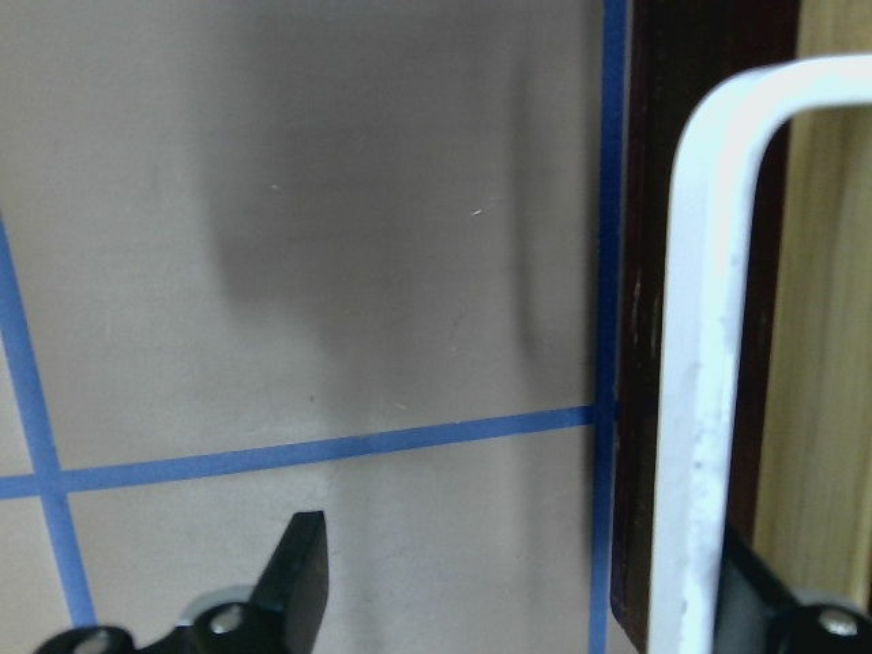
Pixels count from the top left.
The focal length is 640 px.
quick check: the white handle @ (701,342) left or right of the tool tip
Right, no doubt.
